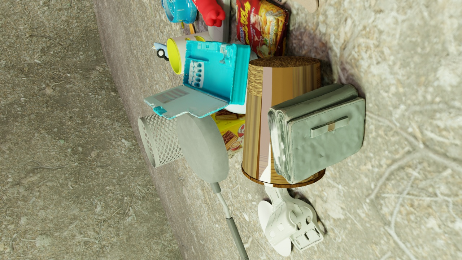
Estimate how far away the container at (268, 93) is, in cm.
49.8
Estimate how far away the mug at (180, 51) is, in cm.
77.2
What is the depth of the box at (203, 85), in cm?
58.4
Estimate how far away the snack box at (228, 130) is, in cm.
72.5
